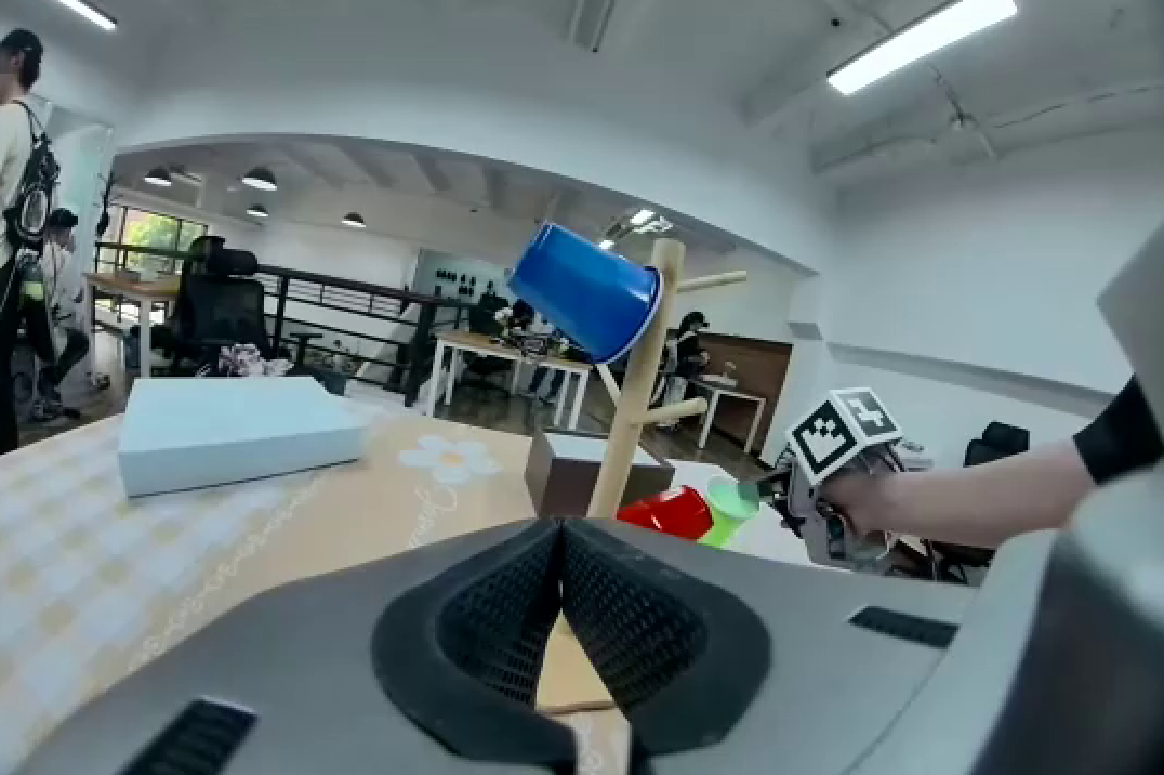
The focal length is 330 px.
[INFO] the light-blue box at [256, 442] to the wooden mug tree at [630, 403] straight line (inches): 17.2
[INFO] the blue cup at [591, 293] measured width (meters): 0.049
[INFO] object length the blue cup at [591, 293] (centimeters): 7.7
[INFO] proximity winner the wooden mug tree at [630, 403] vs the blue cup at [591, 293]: blue cup
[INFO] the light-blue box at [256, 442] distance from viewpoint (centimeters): 31.8
